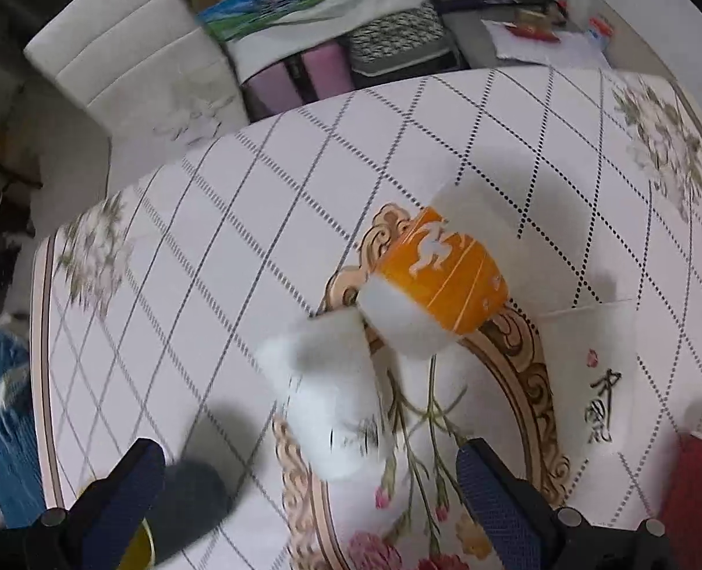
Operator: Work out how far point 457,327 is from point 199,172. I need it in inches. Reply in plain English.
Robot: Measured point to point, point 457,327 and point 199,172 are 10.8 inches apart.
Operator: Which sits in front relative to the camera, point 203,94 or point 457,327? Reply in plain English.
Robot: Of point 203,94 and point 457,327, the lower depth value goes to point 457,327.
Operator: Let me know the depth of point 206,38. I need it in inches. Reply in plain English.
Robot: Seen from the camera, point 206,38 lies at a depth of 26.9 inches.
